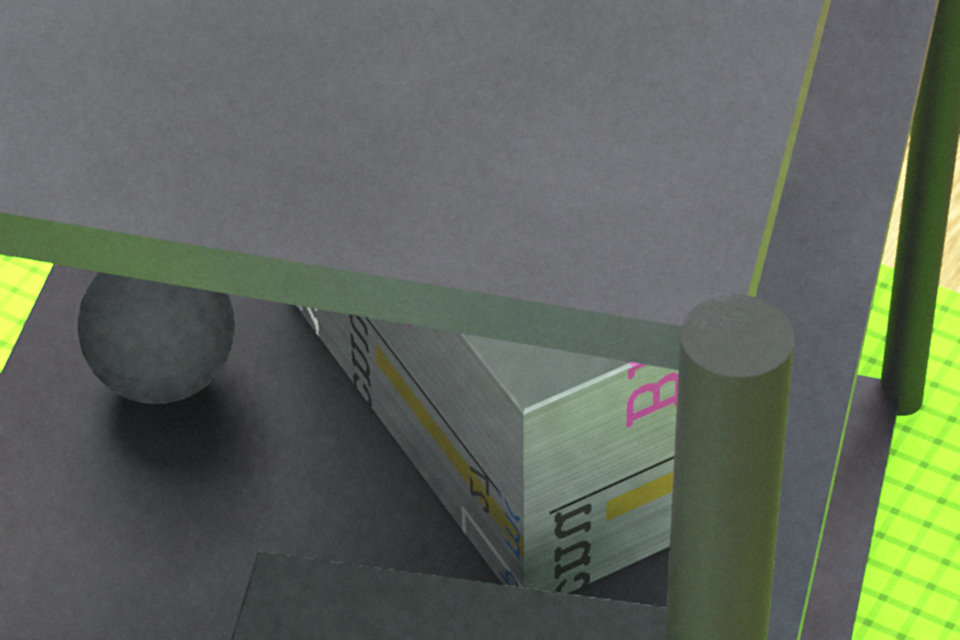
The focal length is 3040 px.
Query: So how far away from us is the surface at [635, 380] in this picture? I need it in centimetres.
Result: 69.5 centimeters
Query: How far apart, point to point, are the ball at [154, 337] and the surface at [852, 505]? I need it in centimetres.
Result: 40.2 centimeters
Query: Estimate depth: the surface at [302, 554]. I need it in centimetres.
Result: 74.8 centimeters
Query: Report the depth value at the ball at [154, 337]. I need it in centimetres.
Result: 75.5 centimeters
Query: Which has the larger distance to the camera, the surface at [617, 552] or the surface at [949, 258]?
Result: the surface at [949, 258]
